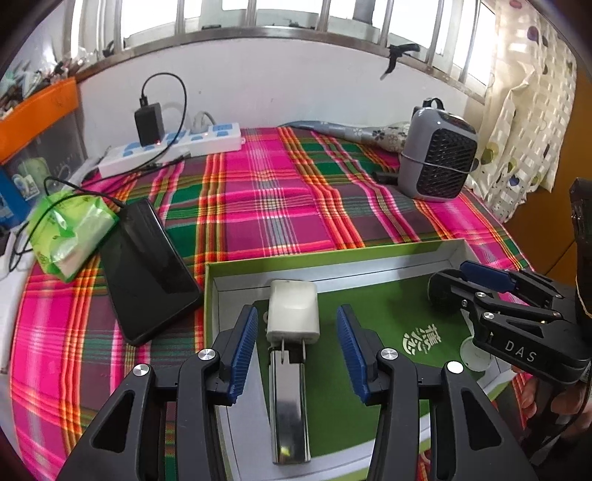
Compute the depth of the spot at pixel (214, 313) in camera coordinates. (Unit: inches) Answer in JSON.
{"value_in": 5.5}
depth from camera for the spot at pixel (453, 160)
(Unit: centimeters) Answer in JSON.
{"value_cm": 22.8}
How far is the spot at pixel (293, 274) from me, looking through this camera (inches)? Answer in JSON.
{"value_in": 6.6}
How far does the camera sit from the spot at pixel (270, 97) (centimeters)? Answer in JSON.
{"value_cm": 37.4}
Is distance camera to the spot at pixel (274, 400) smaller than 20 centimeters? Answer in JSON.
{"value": true}
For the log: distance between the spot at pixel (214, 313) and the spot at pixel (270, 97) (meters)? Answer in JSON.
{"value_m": 0.418}
